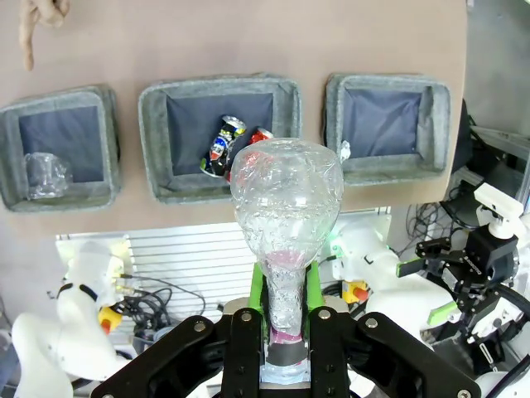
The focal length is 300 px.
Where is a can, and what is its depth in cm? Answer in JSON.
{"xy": [214, 163], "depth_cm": 55.7}
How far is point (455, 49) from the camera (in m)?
0.59
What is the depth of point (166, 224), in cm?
64.5
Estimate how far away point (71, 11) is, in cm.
40.8
